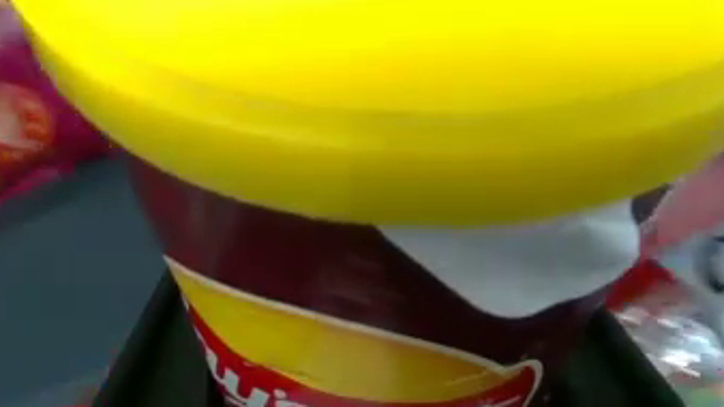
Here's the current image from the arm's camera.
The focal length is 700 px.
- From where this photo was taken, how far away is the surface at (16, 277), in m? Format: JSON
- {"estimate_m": 0.37}
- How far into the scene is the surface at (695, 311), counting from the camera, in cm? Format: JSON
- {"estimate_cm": 69}
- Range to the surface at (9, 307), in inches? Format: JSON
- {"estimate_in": 14}
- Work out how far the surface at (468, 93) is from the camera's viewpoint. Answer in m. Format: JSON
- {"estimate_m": 0.05}
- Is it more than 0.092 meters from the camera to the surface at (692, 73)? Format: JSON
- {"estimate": false}
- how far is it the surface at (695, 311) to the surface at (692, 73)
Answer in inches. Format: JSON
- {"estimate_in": 28}
